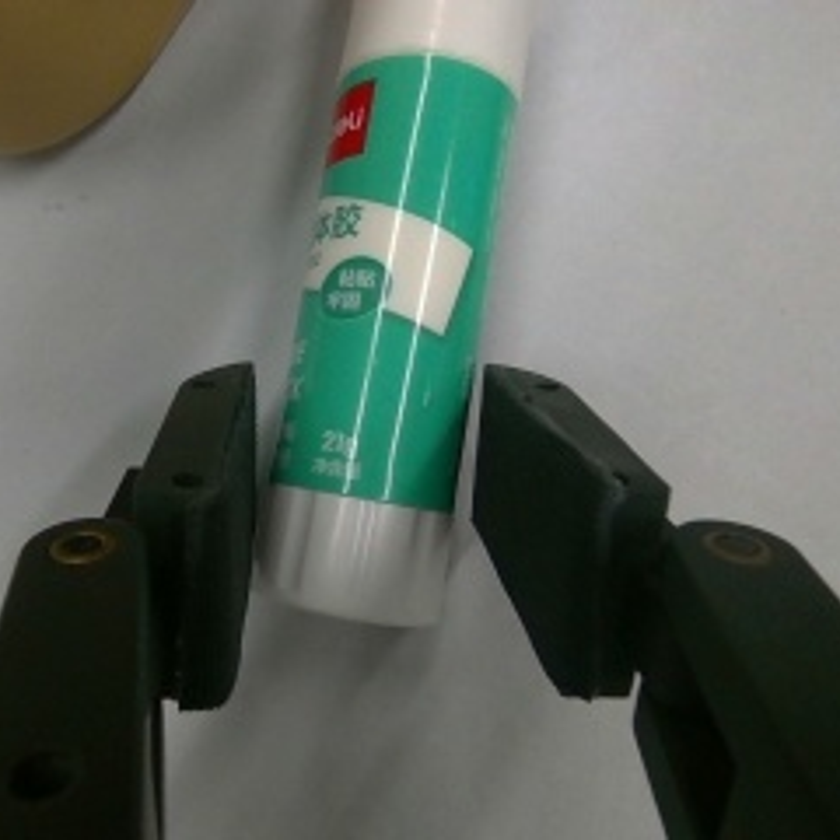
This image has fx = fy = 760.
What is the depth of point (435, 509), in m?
0.09
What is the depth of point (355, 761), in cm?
11.1
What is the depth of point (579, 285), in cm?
12.0
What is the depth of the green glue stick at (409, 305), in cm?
9.3
